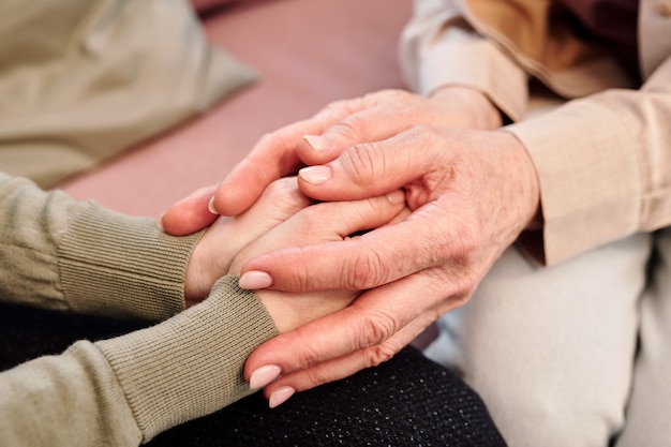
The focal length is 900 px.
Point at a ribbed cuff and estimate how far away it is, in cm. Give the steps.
Position in the image: (191, 359)
Edge pixels: (129, 402), (264, 308)
Size in pixels = sqrt((264 - 129)^2 + (402 - 308)^2) = 165 px
Real size ≈ 7.5 cm
Depth = focal length * real size / size in pixels = 900 * 7.5 / 165 = 40.9 cm
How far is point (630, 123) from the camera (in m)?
0.478
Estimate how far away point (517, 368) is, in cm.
47.9
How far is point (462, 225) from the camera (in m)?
0.443
